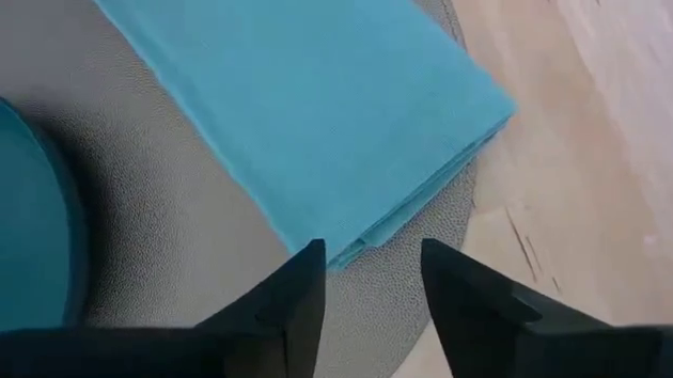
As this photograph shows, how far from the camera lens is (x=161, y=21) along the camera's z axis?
19.6 centimetres

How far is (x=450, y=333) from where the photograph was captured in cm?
8.4

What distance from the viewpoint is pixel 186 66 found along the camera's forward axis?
7.46 inches

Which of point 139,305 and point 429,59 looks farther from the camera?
point 139,305

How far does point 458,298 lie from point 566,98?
12.9 cm

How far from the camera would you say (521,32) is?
16.3 cm

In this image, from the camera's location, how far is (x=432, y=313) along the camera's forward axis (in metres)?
0.096

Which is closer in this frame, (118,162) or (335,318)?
(335,318)

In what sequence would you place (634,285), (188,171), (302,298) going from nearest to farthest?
(302,298), (634,285), (188,171)

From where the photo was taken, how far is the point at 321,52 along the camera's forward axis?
17.5cm

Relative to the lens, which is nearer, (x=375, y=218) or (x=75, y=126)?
(x=375, y=218)

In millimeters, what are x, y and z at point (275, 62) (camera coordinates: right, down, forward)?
(-32, -65, 180)

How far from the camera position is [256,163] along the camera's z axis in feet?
0.568

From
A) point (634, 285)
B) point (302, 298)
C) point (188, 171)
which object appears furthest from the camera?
point (188, 171)

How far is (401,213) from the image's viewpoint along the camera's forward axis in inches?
6.35

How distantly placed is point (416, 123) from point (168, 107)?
0.141m

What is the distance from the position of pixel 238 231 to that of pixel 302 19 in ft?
0.382

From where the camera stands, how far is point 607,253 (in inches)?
5.97

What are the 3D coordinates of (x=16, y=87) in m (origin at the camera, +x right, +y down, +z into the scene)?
(-0.205, -0.065, 0.224)

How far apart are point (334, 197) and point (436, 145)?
51mm

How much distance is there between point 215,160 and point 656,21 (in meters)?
0.220

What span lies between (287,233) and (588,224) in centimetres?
13.7

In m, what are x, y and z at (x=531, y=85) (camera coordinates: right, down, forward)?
(0.091, -0.048, 0.161)
